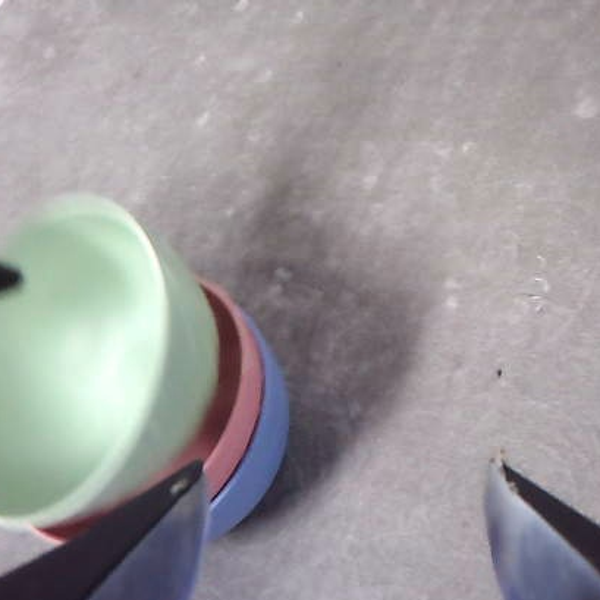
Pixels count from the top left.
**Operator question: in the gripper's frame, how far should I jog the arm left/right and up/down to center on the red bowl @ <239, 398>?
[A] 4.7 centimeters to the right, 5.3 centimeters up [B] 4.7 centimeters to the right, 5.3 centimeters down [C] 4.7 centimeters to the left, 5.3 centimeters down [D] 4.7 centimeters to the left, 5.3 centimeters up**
C

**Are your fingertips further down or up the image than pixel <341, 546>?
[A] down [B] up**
B

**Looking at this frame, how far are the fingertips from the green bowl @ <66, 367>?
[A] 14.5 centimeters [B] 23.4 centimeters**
B

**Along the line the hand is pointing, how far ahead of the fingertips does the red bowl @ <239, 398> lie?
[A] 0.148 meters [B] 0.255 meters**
A

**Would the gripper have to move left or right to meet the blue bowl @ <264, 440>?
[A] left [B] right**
A

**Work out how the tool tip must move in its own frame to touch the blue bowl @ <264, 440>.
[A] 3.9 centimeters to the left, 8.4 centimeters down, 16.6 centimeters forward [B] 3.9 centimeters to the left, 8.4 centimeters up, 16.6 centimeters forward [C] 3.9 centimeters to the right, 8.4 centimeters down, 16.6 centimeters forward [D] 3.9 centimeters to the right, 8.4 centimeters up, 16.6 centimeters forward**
A

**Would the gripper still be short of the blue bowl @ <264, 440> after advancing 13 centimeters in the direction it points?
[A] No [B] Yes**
B

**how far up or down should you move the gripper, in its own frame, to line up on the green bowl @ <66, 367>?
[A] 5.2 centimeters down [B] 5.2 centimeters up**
A

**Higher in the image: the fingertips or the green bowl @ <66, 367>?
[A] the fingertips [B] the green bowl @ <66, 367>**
B

